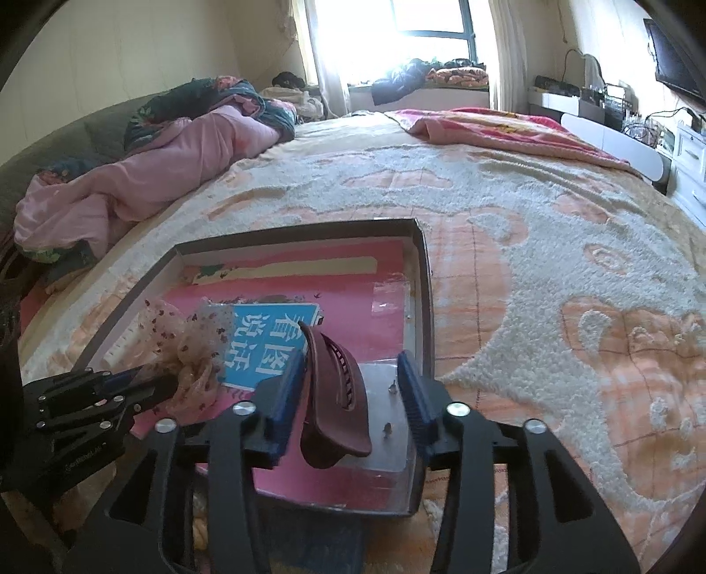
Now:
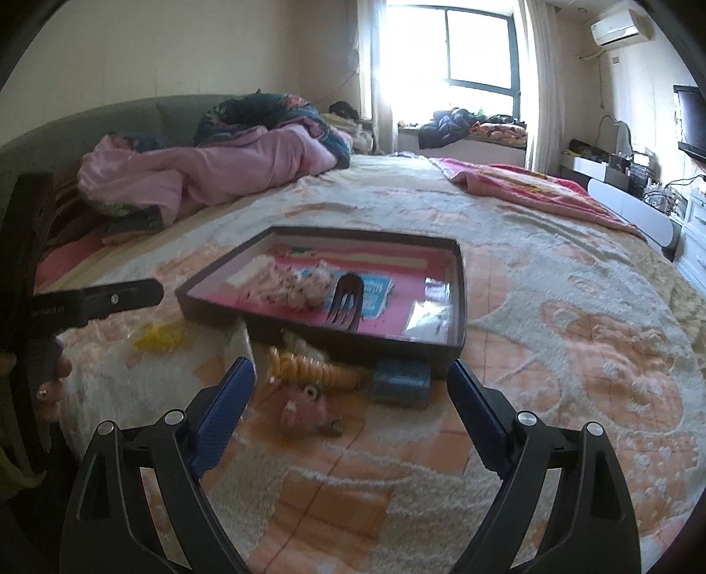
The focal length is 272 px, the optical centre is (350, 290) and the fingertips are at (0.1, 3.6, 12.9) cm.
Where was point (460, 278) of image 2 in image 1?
[423, 286]
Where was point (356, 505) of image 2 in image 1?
out of view
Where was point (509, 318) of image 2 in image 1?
[515, 350]
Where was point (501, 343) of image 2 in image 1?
[502, 410]
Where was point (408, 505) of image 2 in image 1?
out of view
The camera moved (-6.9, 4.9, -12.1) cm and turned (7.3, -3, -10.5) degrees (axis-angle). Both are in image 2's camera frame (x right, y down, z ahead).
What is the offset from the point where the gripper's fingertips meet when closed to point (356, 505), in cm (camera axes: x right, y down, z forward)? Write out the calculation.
Match in image 1: out of view, so can't triangulate
Estimated depth ≈ 11.9 cm
Right of the camera ≈ 0.4 cm
Down from the camera ≈ 12.3 cm
From the fingertips = (right, down, depth) - fingertips = (0.4, 12.3, 11.9) - (0.1, 3.6, 12.9) = (0.3, 8.7, -1.0) cm
Would the fingertips close on that exact spot? no
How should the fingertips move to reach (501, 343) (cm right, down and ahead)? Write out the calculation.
Match in image 1: (502, 410)
Lens distortion: too large to triangulate
Estimated depth ≈ 23.3 cm
Right of the camera ≈ 14.8 cm
Down from the camera ≈ 5.2 cm
From the fingertips = (right, down, depth) - fingertips = (14.8, 5.2, 23.3) - (0.1, 3.6, 12.9) = (14.7, 1.6, 10.4) cm
Would the fingertips close on that exact spot? no
